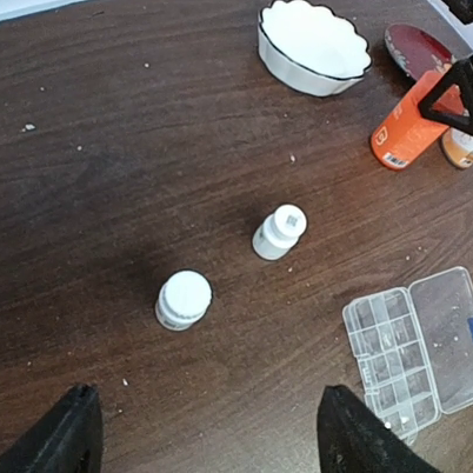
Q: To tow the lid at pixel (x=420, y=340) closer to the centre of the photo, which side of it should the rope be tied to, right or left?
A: Left.
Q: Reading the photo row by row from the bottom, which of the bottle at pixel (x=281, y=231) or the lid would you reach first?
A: The lid.
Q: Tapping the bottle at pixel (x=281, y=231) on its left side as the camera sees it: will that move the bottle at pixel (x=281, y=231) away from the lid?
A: No.
